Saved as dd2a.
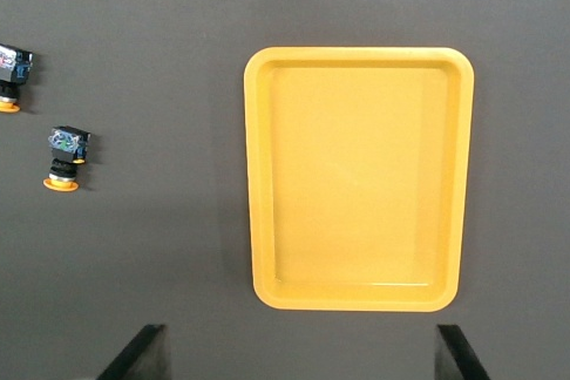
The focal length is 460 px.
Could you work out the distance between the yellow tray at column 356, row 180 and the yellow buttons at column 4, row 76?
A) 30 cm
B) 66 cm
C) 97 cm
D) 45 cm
D
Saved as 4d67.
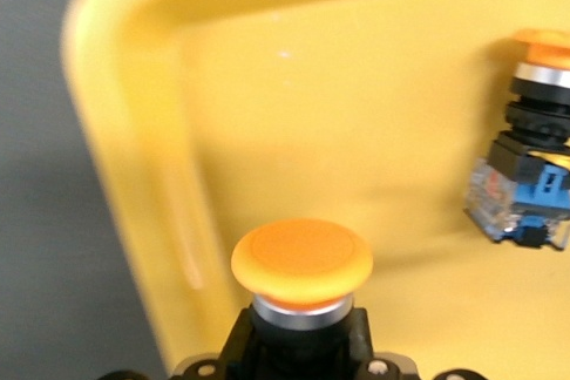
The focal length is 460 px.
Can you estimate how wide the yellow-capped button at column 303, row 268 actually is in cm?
4 cm
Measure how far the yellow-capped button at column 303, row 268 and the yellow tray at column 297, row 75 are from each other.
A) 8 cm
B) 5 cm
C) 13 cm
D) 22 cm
A
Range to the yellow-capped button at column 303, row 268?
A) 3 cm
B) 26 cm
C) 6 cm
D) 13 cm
D
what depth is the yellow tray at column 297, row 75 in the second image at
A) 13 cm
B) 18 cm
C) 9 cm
B
